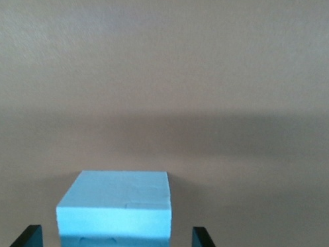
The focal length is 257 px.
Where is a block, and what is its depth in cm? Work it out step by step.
Location: (115, 235)
Endpoints: (59, 233), (170, 233)
Size in pixels = 170 - 59 = 111 px
Physical size: about 5.7 cm
Distance from the camera = focal length * physical size / size in pixels = 257 * 5.7 / 111 = 13.2 cm
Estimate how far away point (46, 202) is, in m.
0.191
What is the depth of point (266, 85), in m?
0.167
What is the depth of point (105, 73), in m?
0.169
